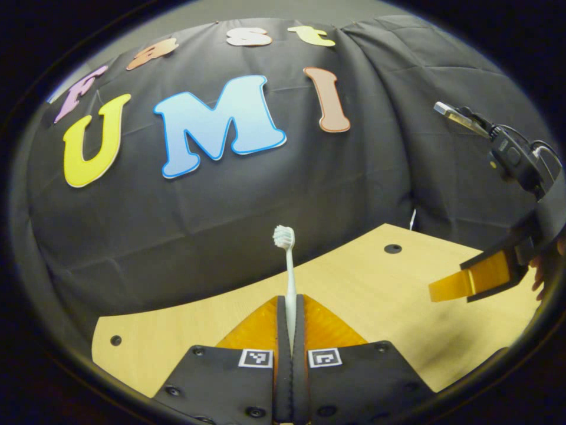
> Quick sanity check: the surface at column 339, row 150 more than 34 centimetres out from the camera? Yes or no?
yes
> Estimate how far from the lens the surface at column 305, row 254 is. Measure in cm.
62.8
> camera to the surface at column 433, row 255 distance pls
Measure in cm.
40.7
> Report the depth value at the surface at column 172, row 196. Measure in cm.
46.7
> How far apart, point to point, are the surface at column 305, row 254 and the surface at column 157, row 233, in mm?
490
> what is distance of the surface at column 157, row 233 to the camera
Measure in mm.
461
